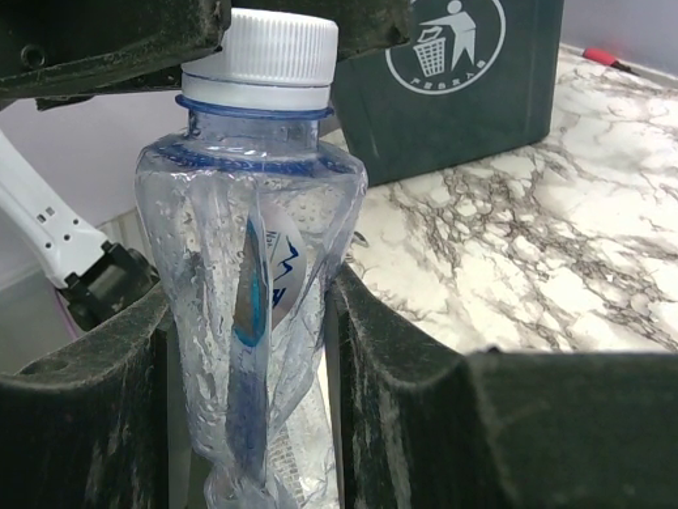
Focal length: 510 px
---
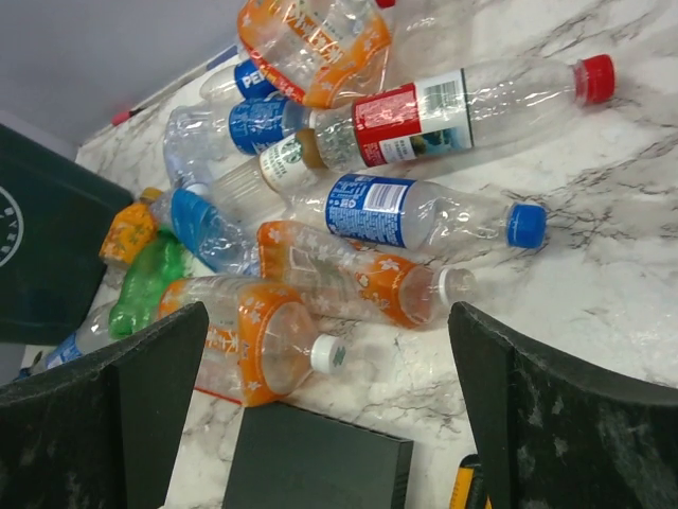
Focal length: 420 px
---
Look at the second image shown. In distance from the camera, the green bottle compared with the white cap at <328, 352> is farther.
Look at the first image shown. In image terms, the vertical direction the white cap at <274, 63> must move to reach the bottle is down.
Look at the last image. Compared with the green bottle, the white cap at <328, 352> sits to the right in the photo.
